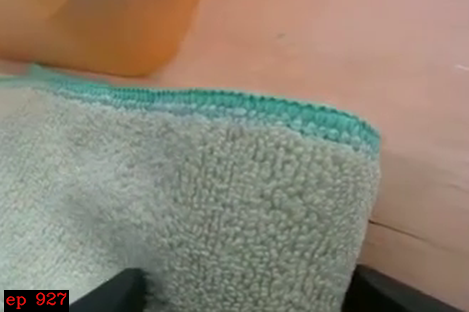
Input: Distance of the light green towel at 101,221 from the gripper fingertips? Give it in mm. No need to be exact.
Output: 43 millimetres.
